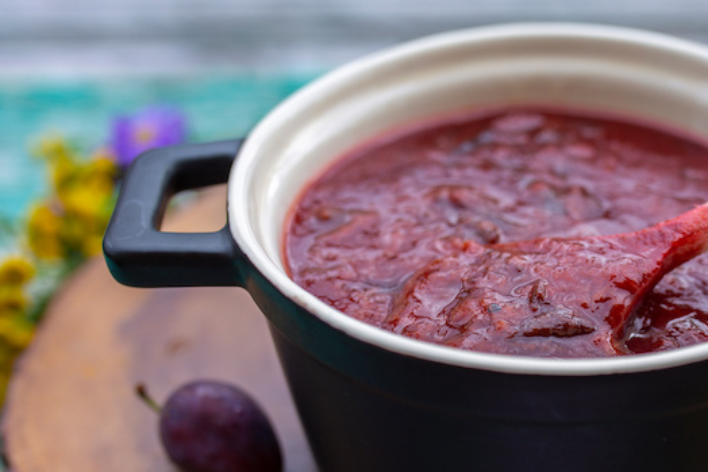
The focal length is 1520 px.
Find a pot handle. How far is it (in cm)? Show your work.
Position in the image: (147, 211)
Edge pixels: (157, 287), (185, 145)
Span in pixels = √((185 − 157)² + (287 − 145)²) = 145 px
Actual span ≈ 3.0 cm
Depth = focal length × actual span / span in pixels = 1520 × 3.0 / 145 = 31.4 cm
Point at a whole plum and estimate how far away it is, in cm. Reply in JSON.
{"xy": [220, 437], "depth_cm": 35.5}
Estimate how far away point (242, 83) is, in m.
0.608
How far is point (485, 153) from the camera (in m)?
0.380
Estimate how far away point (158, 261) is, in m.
0.313
